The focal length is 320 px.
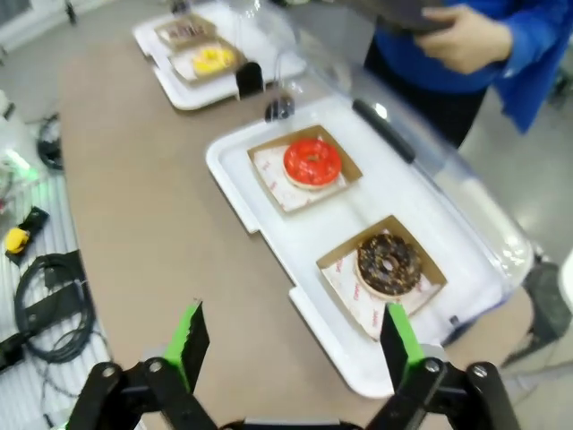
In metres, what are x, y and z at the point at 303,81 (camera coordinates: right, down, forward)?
(0.035, -0.294, 0.636)

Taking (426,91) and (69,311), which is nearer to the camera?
(69,311)

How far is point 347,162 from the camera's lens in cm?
50.5

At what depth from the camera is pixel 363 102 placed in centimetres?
33.9

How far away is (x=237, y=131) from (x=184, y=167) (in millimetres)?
121

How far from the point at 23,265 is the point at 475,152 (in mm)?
2204

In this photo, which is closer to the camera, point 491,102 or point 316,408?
point 316,408

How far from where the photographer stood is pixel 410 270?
1.349 feet

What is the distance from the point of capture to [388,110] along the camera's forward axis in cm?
35.3

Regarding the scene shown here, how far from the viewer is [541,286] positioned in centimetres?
98.4

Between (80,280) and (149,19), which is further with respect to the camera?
(149,19)

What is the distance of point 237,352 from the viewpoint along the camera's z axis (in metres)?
0.389

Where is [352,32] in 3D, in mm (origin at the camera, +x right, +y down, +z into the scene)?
(572, -1663, 2468)

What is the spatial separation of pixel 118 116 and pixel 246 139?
0.302 meters

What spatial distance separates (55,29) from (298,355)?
4.356m

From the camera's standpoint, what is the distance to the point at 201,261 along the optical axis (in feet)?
1.471

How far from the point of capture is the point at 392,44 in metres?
0.633

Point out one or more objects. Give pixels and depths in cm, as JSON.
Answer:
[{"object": "chocolate donut", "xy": [387, 262], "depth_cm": 43.3}]
